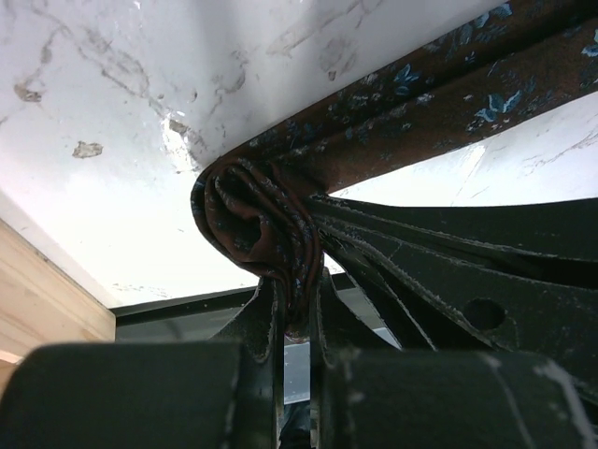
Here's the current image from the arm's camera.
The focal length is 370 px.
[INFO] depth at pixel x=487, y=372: 0.033m
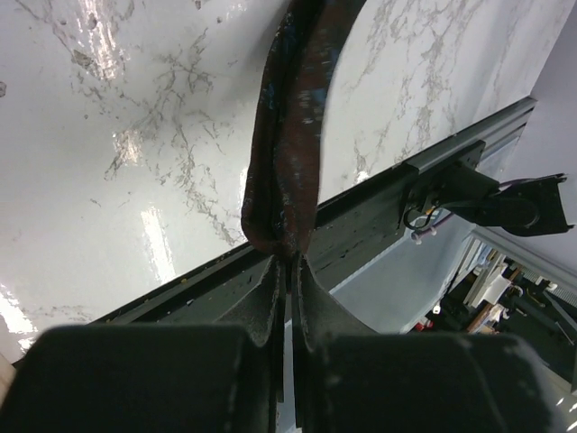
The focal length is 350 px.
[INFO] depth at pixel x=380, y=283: 0.546m
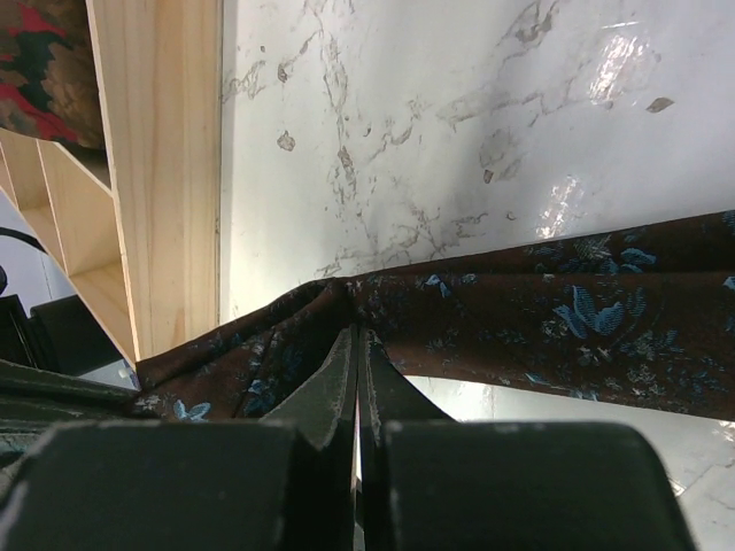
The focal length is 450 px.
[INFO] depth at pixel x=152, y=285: 0.226m
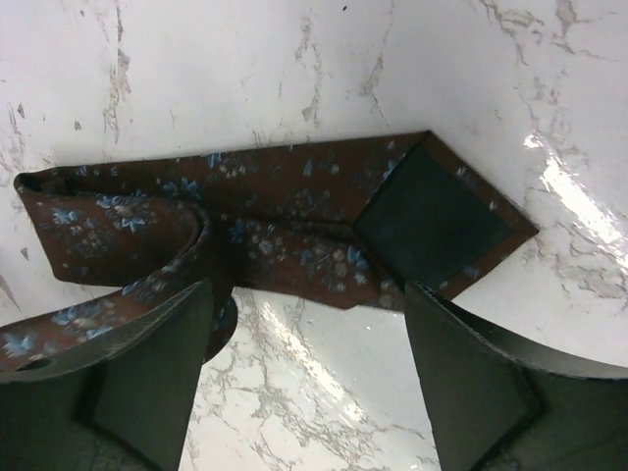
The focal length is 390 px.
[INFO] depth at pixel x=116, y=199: 0.192m
